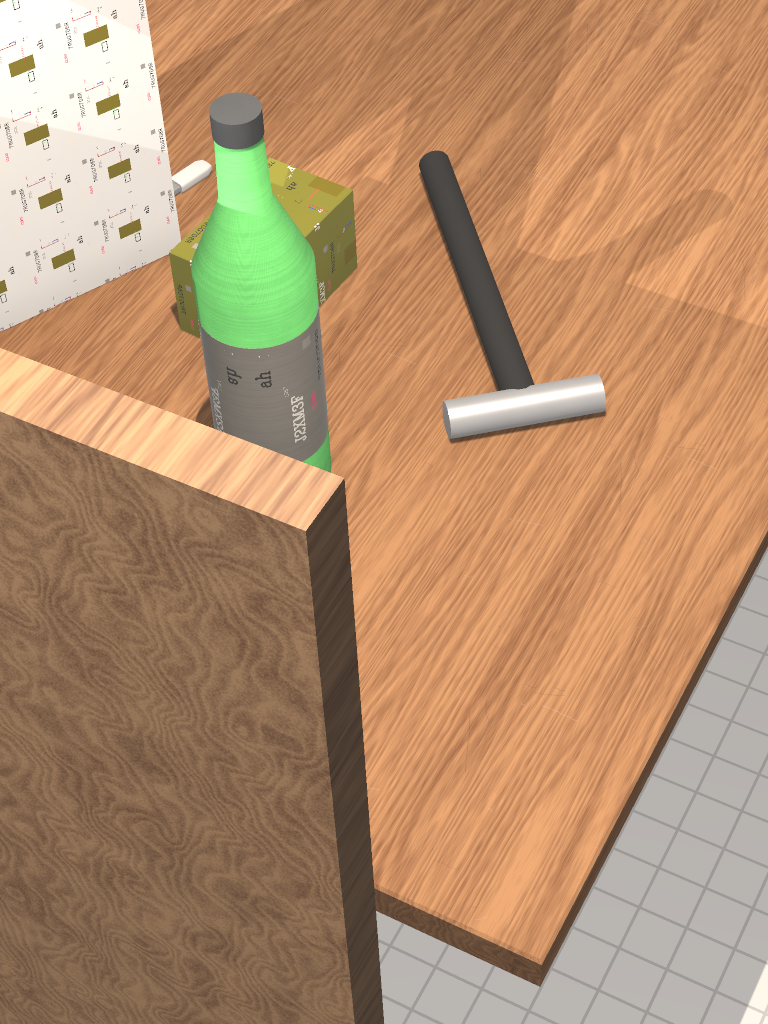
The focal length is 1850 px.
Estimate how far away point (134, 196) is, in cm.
136.6
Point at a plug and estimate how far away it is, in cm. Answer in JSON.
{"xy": [190, 176], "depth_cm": 147.1}
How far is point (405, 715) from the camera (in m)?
1.135
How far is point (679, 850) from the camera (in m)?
1.926
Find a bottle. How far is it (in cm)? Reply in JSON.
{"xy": [258, 300], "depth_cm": 110.7}
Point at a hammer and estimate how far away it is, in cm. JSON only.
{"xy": [496, 330], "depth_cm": 132.0}
